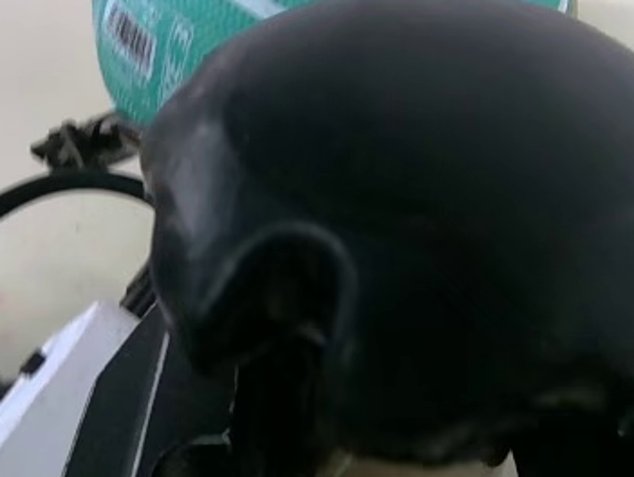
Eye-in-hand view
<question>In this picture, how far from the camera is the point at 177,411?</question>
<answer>0.064 meters.</answer>
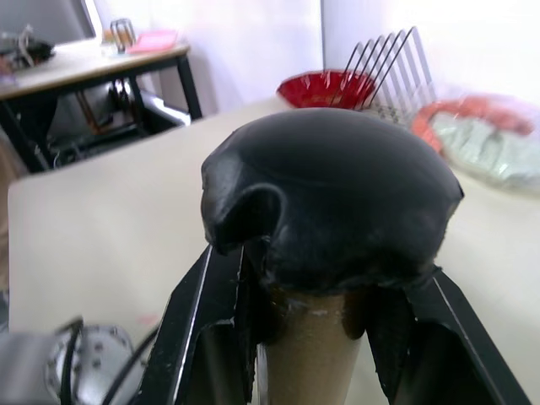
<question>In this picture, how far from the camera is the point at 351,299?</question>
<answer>0.064 meters.</answer>
